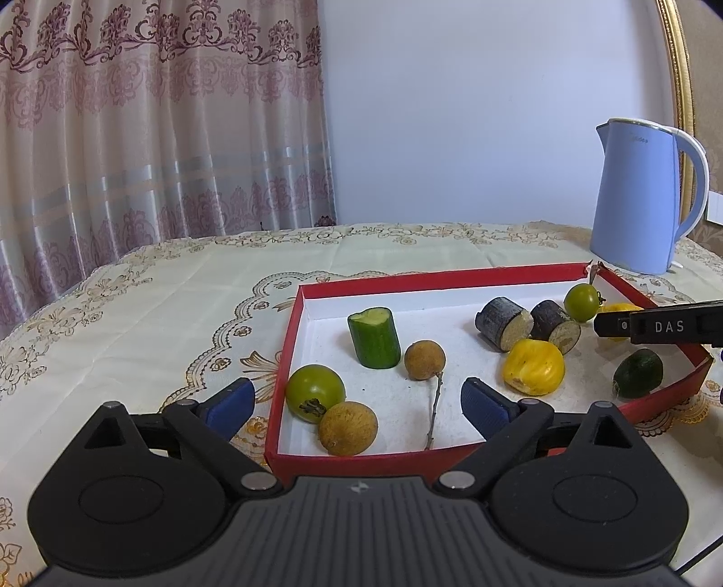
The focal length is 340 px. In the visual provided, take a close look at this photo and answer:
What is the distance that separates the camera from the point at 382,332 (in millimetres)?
228

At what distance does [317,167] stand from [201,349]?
3.759 feet

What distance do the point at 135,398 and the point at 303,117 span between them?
1219 mm

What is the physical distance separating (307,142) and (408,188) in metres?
0.433

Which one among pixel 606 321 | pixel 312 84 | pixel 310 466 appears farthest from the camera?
pixel 312 84

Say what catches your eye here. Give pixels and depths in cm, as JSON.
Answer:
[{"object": "brown longan", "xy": [348, 428], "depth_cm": 16.1}, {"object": "green tomato", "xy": [315, 392], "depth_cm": 17.9}, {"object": "patterned pink curtain", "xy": [136, 136], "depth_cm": 63.8}, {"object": "shallow red tray", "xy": [289, 343], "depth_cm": 23.1}, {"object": "cream tablecloth", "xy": [172, 307], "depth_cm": 35.3}, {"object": "yellow fruit", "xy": [533, 367], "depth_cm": 19.4}]

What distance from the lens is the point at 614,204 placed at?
38.5 centimetres

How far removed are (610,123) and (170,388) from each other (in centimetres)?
64.2

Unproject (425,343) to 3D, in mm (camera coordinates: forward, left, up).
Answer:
(219, -44, -29)

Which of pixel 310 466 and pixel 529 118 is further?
pixel 529 118

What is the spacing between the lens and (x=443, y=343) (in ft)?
0.851

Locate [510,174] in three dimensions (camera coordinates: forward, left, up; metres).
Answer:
(1.020, -0.520, 0.428)

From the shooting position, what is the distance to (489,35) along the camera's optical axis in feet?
2.624

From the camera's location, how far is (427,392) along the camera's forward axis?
0.213 m

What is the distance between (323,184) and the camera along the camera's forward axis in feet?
4.279

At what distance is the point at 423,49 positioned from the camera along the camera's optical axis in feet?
3.051

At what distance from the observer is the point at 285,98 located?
104.1cm

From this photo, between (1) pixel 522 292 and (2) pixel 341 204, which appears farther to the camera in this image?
(2) pixel 341 204
